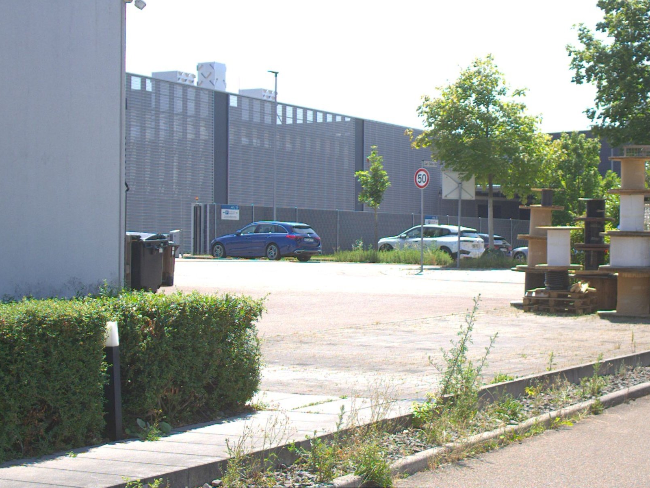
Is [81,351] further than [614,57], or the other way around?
[614,57]

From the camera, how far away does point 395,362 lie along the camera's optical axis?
14525 millimetres

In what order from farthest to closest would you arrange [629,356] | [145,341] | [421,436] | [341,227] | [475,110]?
[341,227], [475,110], [629,356], [421,436], [145,341]

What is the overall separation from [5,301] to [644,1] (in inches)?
1086

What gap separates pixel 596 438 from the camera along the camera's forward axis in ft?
35.1

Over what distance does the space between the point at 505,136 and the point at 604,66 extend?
31.2 feet

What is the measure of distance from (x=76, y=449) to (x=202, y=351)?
1.33 metres

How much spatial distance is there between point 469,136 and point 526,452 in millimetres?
35479

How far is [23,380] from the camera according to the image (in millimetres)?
7736

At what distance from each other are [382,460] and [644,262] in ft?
50.4

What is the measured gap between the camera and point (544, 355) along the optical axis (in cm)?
1560

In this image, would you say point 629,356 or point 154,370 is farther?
point 629,356

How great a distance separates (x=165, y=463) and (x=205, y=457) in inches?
9.9

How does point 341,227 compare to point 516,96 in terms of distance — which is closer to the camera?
point 516,96

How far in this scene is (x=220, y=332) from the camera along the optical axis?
9.47m

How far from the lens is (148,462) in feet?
26.1

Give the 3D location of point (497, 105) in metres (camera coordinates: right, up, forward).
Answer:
(5.61, 4.46, 45.32)

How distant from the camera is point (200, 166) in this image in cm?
7450

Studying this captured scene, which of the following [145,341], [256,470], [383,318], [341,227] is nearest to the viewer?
[256,470]

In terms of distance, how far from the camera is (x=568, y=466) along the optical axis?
9302 millimetres

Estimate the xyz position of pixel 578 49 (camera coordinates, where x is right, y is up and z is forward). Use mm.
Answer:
(6621, 5023, 36377)

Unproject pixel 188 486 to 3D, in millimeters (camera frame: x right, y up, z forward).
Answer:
(-726, -1277, 7389)

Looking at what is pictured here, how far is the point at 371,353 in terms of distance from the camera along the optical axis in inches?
617
